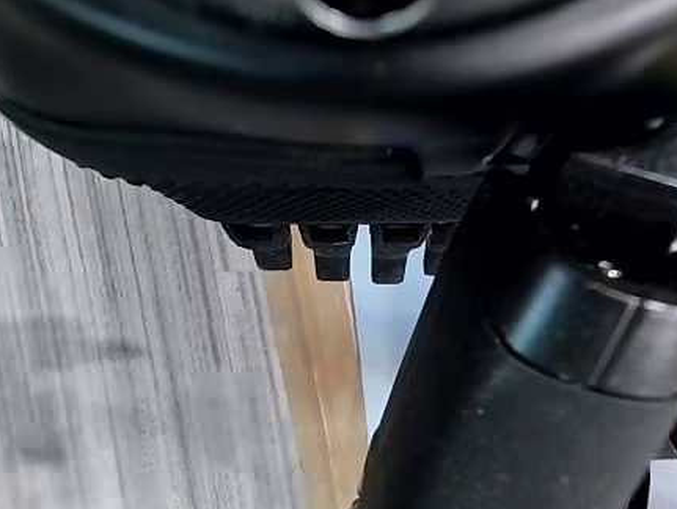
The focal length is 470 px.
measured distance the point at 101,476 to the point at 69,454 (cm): 4.5
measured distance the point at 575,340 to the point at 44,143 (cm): 8.4
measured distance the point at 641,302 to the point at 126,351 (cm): 64.6
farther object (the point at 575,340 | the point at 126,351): point at 126,351
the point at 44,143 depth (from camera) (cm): 8.2
